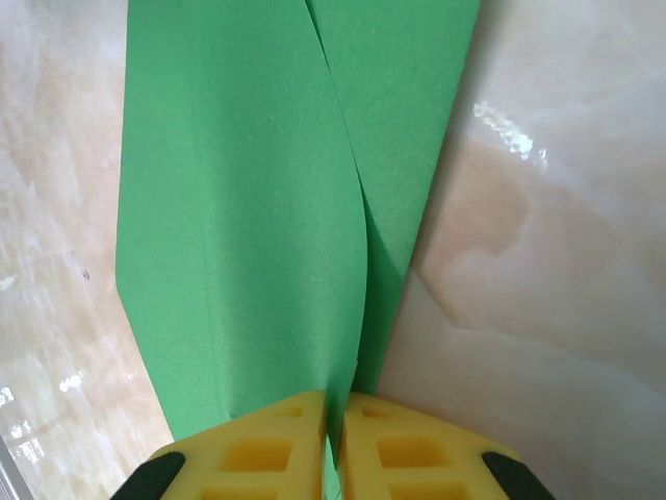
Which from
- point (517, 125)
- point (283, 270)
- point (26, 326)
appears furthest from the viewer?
point (26, 326)

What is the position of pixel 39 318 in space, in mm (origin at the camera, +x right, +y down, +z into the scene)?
(-128, 28, 176)

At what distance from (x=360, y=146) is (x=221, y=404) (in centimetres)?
8.1

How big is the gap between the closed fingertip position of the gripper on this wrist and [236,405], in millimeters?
29

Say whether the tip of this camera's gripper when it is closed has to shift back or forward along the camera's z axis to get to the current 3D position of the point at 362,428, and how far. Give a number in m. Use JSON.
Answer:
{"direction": "back", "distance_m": 0.022}

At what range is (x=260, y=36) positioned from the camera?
78 mm

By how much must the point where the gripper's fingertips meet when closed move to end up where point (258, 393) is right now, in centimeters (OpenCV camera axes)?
(-1.9, -0.1, 0.7)

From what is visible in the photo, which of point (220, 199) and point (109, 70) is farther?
point (109, 70)

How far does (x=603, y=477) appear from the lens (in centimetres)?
6.4

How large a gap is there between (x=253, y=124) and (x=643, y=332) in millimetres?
76

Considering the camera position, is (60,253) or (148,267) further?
(60,253)

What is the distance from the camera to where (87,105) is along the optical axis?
0.124 m

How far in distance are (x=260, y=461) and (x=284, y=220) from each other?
0.149 ft

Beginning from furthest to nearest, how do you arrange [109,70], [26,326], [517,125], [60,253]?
[26,326]
[60,253]
[109,70]
[517,125]

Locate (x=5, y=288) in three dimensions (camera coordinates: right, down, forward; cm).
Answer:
(-15.6, 1.6, 19.2)

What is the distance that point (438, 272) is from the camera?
7.3 centimetres

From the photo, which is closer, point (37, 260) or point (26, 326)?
point (37, 260)

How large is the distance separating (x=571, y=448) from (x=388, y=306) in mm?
38

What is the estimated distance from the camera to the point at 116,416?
0.504ft

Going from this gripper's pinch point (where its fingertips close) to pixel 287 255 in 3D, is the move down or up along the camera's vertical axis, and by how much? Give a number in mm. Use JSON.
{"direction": "up", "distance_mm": 35}

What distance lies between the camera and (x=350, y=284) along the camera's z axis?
0.260ft

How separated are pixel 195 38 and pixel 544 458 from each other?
107 millimetres

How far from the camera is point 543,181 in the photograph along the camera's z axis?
6.1 cm

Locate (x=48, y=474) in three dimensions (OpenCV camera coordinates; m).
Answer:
(-0.147, 0.113, 0.209)

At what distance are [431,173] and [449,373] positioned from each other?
3.7 cm

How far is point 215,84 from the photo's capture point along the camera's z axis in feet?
0.284

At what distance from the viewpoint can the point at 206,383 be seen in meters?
0.115
